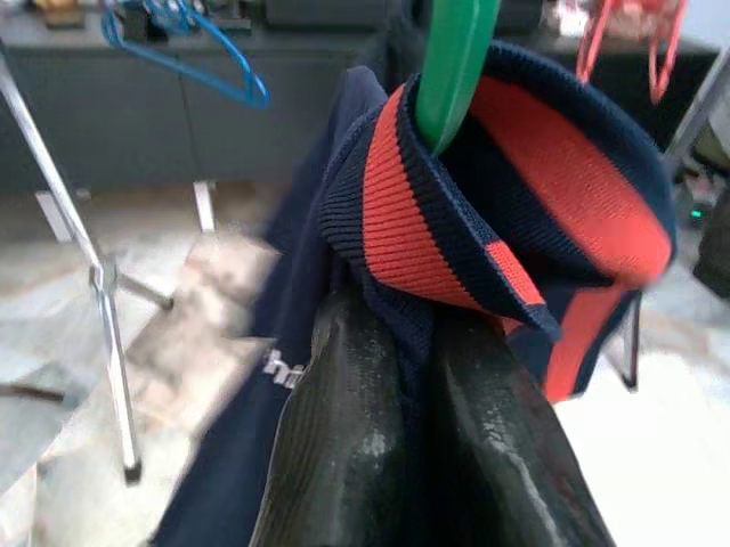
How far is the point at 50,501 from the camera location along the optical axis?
0.785m

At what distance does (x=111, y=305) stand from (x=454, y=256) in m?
0.857

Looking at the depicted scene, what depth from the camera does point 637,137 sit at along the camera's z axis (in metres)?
0.066

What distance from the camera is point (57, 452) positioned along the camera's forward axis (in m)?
0.843

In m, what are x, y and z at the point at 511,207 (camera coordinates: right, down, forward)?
(0.023, -0.010, 0.074)

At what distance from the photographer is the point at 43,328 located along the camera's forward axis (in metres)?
1.048

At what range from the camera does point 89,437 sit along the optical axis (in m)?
0.868

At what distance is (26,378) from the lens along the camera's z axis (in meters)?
0.948

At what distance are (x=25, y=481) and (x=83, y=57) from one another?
805 mm

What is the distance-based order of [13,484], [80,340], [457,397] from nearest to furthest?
[457,397] → [13,484] → [80,340]

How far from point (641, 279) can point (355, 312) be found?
0.157 feet

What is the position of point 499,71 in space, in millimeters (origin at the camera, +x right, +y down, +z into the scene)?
(18, -28, 63)

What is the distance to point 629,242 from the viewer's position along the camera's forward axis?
0.235ft

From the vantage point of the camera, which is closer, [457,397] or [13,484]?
[457,397]

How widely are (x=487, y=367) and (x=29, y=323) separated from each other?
4.218 feet

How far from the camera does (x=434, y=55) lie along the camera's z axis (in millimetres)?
56

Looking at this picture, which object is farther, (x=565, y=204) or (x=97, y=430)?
(x=97, y=430)
